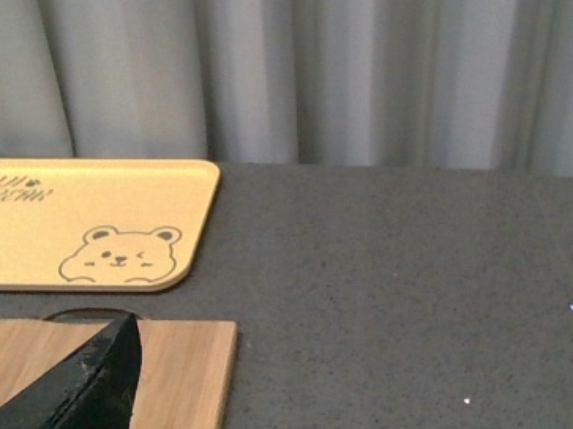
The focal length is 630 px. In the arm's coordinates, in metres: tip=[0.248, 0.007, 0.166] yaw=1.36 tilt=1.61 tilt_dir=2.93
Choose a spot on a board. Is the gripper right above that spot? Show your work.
Board: pixel (183, 417)
Spot straight below the gripper: below the image
Offset right in the image ~ -0.112 m
Offset up in the image ~ 0.211 m
Image right, in the arm's axes = (cos(yaw), sin(yaw)) = (cos(1.36), sin(1.36)) = (0.209, 0.978)
Image up, in the arm's axes = (-sin(yaw), cos(yaw)) = (-0.978, 0.209)
Move = offset right * image right + offset up * image up = -0.112 * (0.209, 0.978) + 0.211 * (-0.978, 0.209) = (-0.230, -0.065) m
Target = tip + move = (0.248, 0.007) + (-0.230, -0.065) = (0.018, -0.058) m
Length of the move = sqrt((-0.230)**2 + (-0.065)**2) = 0.239 m
Lined up (within 0.02 m)? 0.239 >= 0.02, so no
